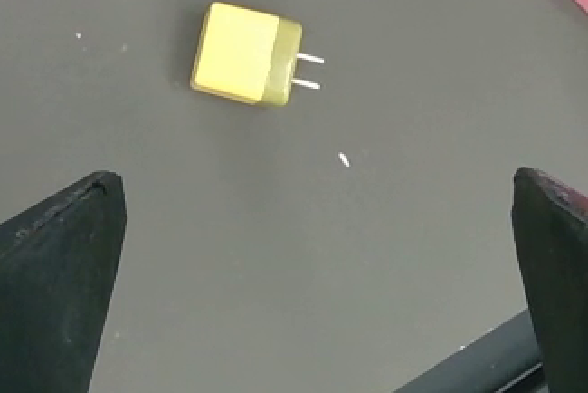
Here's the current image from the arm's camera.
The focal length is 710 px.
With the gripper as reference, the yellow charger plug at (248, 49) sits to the left.
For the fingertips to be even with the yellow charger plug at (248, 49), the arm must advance 145 mm.
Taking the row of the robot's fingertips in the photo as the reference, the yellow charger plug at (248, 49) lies above it.
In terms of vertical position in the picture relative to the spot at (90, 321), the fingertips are further up.
